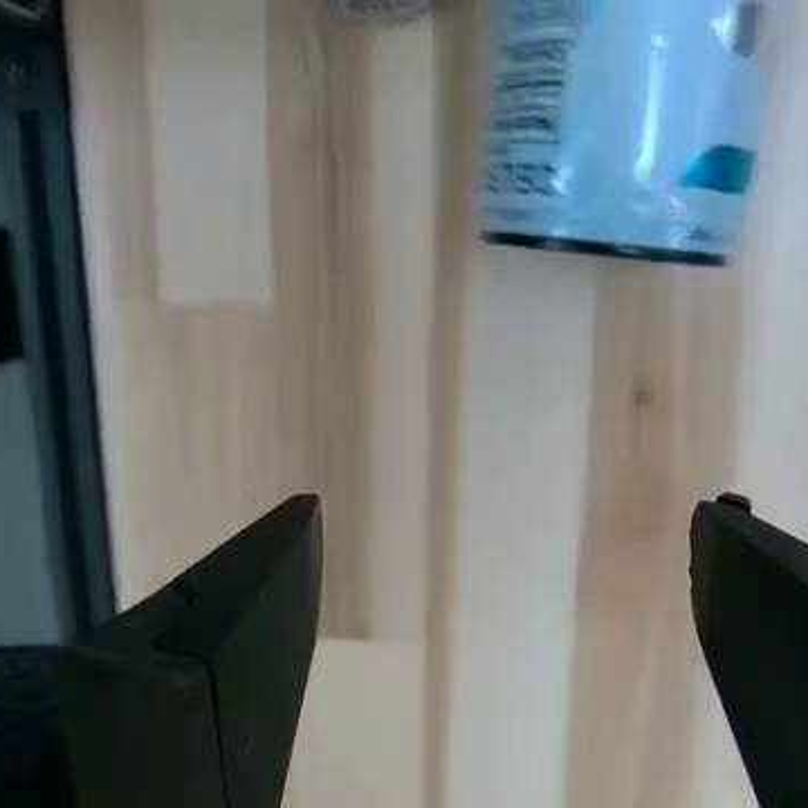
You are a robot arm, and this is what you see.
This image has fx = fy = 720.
From the jaws, how far left or right is the white-and-blue canned beverage? Use a full sentence.
Answer:
Lining my fingers up with the white-and-blue canned beverage takes a sideways move of 22 millimeters right.
Guess how far the white-and-blue canned beverage is from the lens. Use a full sentence.
Answer:
The distance between the lens and the white-and-blue canned beverage is 129 millimeters.
Up or down relative to the camera picture to get the arm pointing at the white-and-blue canned beverage? Use a full sentence.
Answer:
As shown by the wrist cam, the gripper reaches the white-and-blue canned beverage in aim by moving up.
